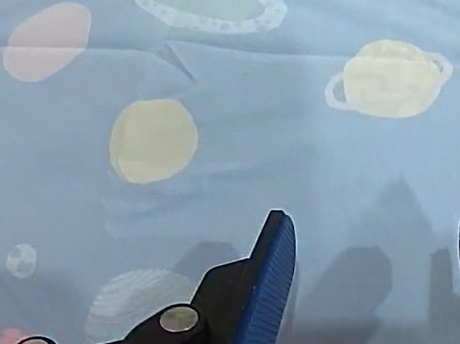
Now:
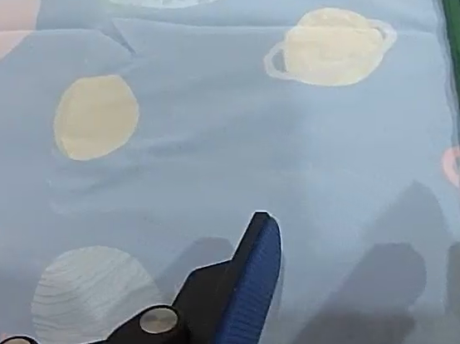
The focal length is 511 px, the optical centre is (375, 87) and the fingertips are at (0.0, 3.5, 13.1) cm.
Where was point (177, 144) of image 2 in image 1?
[238, 171]
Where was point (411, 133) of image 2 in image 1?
out of view
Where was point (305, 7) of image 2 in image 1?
[363, 38]
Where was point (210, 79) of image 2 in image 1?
[270, 107]
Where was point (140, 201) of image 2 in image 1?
[200, 225]
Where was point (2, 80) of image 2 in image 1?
[51, 98]
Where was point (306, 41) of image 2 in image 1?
[366, 72]
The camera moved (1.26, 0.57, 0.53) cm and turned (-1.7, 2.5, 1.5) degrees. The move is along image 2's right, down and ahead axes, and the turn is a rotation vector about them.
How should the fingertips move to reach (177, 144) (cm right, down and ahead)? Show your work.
In image 1: (238, 171)
Lens distortion: too large to triangulate
Depth by eye ≈ 15.9 cm
Right of the camera ≈ -6.5 cm
Down from the camera ≈ 1.9 cm
Offset = (right, down, depth) − fingertips = (-6.5, 1.9, 15.9) − (0.0, 3.5, 13.1) = (-6.5, -1.6, 2.8) cm
Between the fingers? no
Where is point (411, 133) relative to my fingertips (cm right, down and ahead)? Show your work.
In image 1: out of view, so can't triangulate
Depth by eye ≈ 16.4 cm
Right of the camera = (x − centre x) × depth / focal length = (411 − 375) × 16.4 / 511 = 1.2 cm
Down from the camera = (y − centre y) × depth / focal length = (133 − 87) × 16.4 / 511 = 1.5 cm
Offset = (right, down, depth) − fingertips = (1.2, 1.5, 16.4) − (0.0, 3.5, 13.1) = (1.2, -2.0, 3.3) cm
Between the fingers? no
